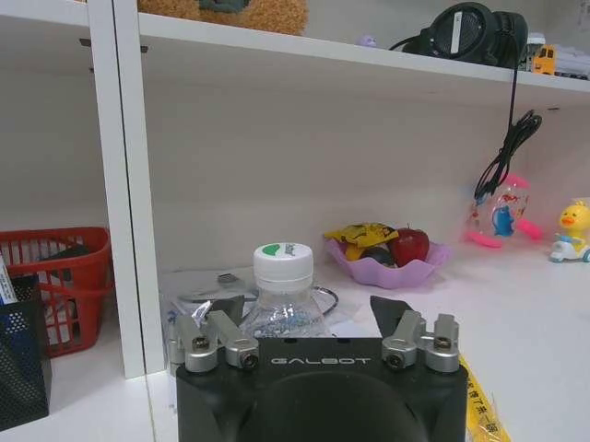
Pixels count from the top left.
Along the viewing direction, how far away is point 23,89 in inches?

18.4 in

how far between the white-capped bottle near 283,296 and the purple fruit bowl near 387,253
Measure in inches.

18.3 in

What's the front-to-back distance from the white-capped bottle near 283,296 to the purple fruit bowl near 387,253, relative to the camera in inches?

17.0 in

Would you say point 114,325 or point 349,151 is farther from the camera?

point 349,151

